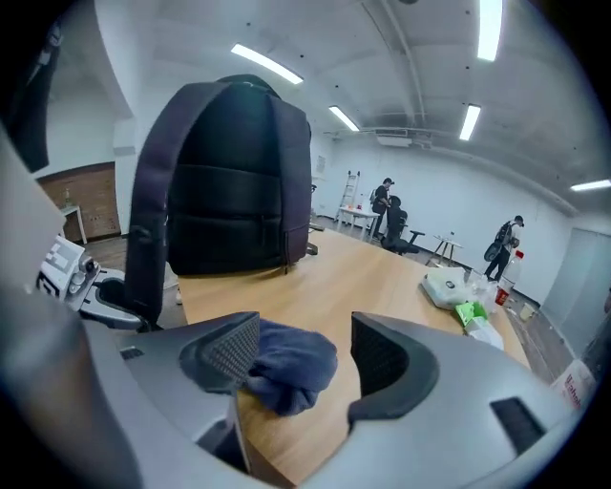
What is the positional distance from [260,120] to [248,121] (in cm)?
2.0

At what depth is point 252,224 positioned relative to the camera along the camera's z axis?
0.290m

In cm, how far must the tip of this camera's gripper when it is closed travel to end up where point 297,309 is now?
18.3

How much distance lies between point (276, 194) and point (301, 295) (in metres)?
0.226

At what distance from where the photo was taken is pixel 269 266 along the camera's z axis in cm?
38.1

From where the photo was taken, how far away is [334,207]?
524.5 centimetres

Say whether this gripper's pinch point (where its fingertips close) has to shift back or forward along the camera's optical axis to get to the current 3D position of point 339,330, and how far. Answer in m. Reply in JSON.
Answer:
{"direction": "forward", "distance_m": 0.128}

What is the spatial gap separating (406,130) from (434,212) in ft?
7.302

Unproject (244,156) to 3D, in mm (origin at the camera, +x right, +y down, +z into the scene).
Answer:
(-102, -153, 224)

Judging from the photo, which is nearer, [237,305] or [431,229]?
[237,305]

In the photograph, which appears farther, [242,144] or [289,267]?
[289,267]

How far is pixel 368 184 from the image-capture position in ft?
13.981

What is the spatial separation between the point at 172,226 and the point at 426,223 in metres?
4.658

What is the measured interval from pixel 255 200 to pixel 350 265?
0.378 meters

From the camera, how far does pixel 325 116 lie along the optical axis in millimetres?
3230

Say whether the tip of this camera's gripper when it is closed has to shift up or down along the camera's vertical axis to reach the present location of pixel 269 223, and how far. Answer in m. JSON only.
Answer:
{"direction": "up", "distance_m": 0.094}

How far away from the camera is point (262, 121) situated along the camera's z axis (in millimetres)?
206

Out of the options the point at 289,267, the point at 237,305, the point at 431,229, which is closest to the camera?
the point at 237,305

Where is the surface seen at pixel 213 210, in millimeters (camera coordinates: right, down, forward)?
(-164, -59, 239)

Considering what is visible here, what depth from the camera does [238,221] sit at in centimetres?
27.0

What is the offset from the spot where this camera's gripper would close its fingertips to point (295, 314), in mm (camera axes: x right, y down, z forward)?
(-6, 84, 151)

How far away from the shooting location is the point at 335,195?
16.907ft

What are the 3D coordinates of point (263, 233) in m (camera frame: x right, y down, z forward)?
(-0.087, -0.020, 0.312)

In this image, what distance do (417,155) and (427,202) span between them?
4.485 ft

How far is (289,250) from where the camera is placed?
1.041ft

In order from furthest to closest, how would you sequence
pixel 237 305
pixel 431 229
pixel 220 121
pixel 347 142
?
1. pixel 347 142
2. pixel 431 229
3. pixel 237 305
4. pixel 220 121

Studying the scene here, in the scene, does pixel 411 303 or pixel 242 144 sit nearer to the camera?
pixel 242 144
